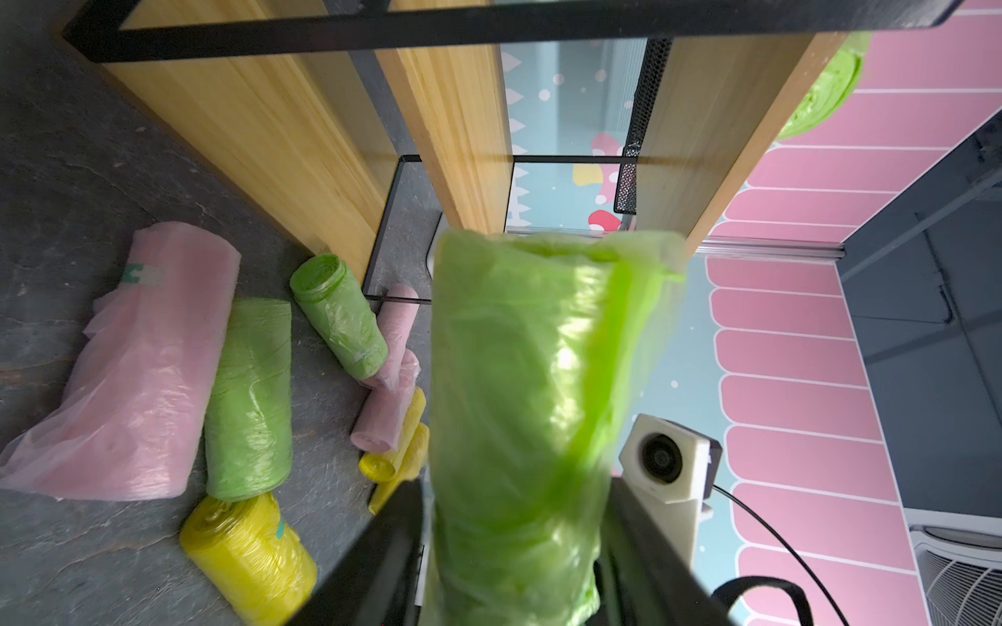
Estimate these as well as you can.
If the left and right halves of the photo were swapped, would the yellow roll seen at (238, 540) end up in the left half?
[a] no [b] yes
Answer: [a]
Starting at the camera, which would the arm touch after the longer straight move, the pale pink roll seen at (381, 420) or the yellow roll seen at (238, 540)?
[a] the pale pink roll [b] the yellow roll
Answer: [a]
